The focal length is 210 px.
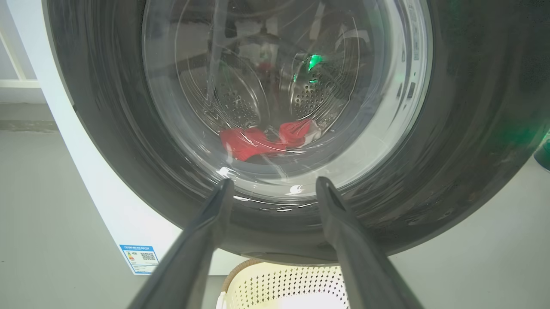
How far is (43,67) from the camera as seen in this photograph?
0.761ft

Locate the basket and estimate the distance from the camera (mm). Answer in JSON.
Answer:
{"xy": [279, 283], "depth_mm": 418}

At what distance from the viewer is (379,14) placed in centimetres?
24.3

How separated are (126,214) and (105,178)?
81 millimetres

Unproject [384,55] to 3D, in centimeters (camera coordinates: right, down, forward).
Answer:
(14.0, -12.0, 26.5)

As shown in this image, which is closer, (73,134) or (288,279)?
(73,134)

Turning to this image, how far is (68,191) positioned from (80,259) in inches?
12.98

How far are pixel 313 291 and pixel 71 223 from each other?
0.697m

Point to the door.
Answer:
(464, 129)

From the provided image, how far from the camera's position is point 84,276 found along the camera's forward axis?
46.4cm

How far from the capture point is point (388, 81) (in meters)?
0.274

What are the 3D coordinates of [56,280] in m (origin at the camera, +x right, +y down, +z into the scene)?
(-0.506, 0.306, 0.449)

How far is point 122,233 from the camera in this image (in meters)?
0.381

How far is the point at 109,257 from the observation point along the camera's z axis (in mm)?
508

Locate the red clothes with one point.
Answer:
(258,141)

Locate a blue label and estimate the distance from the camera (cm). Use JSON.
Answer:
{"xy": [139, 257], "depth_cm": 42.1}

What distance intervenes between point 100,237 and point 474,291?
3.167 ft

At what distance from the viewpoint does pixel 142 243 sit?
396mm

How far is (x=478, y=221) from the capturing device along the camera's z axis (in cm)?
66.6

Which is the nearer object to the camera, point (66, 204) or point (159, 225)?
point (159, 225)

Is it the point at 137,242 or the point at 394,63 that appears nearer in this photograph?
the point at 394,63
